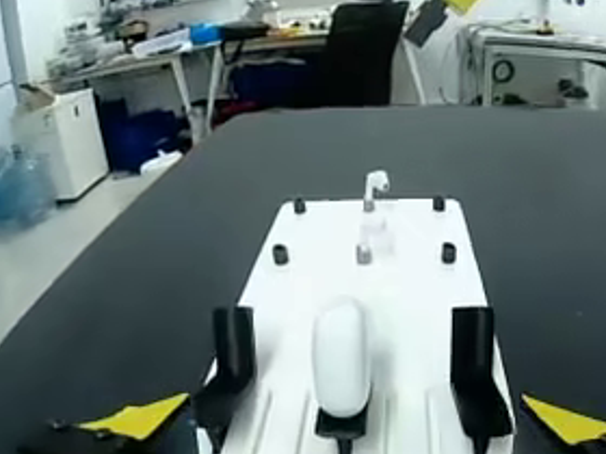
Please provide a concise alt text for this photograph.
Gripper view of a white board on a dark table
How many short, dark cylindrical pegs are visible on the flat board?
Four pegs
Let's figure out how wide the case @ column 343, row 351 is. Report lengths in centimetres. Number only.
2
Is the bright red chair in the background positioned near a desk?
The chair near the desk in the background is black, not bright red.
How far does the camera sit from the case @ column 343, row 351, in centimetres? Number only.
18
